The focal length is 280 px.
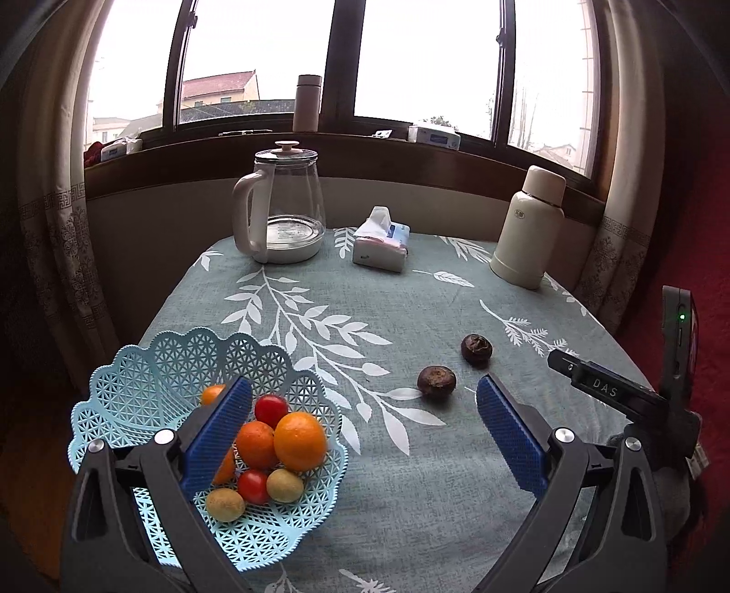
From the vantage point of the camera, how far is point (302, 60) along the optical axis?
603mm

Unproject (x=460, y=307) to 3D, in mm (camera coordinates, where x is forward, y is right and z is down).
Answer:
(417, 152, 13)

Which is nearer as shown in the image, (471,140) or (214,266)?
(214,266)

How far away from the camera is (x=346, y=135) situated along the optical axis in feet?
2.04

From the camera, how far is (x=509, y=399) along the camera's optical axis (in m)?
0.09

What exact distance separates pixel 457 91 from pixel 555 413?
935 mm

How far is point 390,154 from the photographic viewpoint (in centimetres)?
65.6

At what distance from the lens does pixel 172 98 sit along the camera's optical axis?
21.36 inches

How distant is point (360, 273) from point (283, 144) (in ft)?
0.85

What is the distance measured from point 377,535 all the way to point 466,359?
0.23 metres

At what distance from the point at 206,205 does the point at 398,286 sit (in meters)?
0.57

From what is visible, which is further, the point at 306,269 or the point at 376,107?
the point at 376,107

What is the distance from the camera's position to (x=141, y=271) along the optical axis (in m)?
0.71

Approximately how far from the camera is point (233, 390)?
9.9 cm

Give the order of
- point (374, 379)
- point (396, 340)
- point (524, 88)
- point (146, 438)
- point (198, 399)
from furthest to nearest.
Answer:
point (524, 88)
point (396, 340)
point (374, 379)
point (198, 399)
point (146, 438)

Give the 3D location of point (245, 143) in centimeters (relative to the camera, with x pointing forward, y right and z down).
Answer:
(58.5, -29.3, -39.1)

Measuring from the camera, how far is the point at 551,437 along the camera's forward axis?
0.06m
